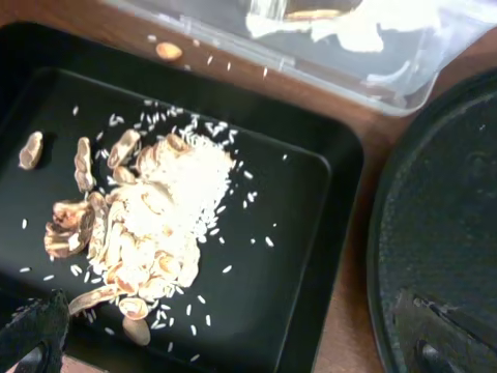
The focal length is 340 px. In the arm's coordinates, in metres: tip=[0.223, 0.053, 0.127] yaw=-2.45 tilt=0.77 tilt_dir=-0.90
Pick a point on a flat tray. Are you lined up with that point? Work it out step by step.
Flat tray: pixel (296, 260)
Spot straight below the gripper: (227, 300)
Offset right in the image ≈ 0.048 m
Offset up in the image ≈ 0.027 m
Image right, in the arm's axes = (cos(yaw), sin(yaw)) = (cos(-2.45), sin(-2.45)) = (-0.770, -0.638)
Image up, in the arm's axes = (-sin(yaw), cos(yaw)) = (0.638, -0.770)
Move = offset right × image right + offset up × image up = 0.048 × (-0.770, -0.638) + 0.027 × (0.638, -0.770) = (-0.020, -0.051) m
Goal = tip + move = (0.223, 0.053) + (-0.020, -0.051) = (0.203, 0.002) m
Distance to move = √((-0.020)² + (-0.051)²) = 0.055 m
Lined up (within 0.02 m)? 0.055 ≥ 0.02, so no
